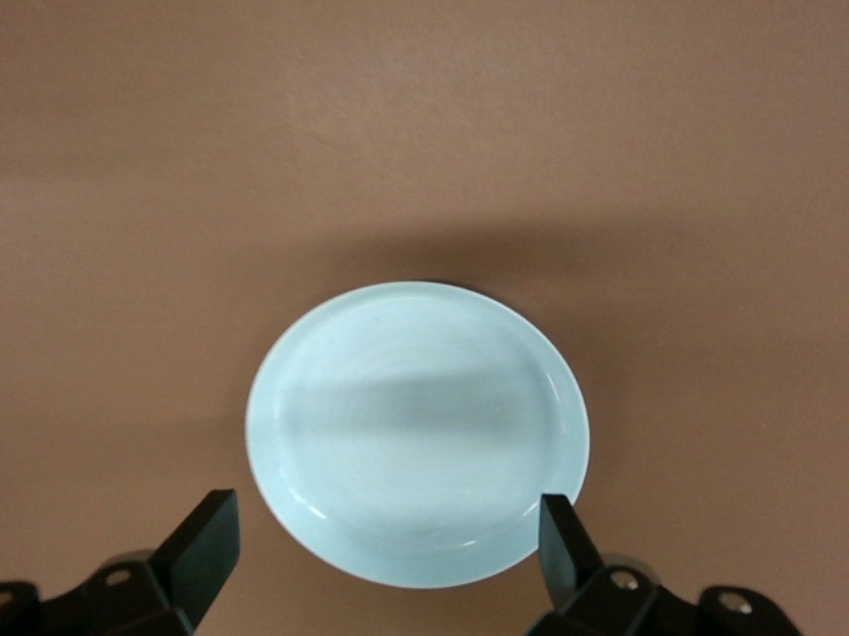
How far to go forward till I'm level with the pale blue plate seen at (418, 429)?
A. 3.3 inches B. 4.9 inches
B
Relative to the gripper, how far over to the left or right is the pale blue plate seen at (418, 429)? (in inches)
right: 0.3 inches
